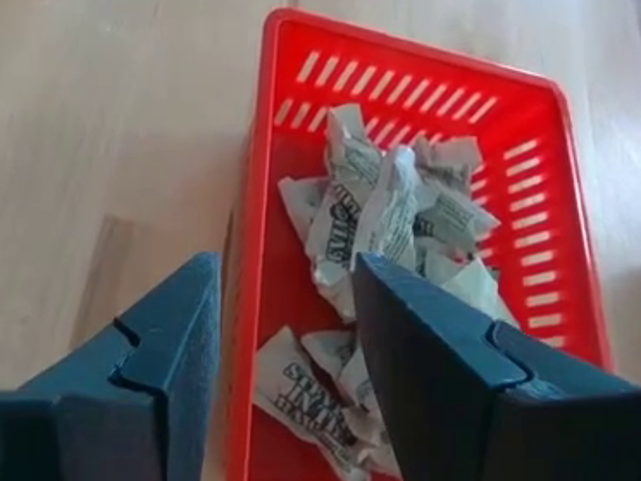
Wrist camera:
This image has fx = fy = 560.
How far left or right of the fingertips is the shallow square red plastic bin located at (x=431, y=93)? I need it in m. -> Right 0.055 meters.
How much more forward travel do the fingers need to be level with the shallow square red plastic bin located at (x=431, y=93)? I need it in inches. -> 4.1 inches.
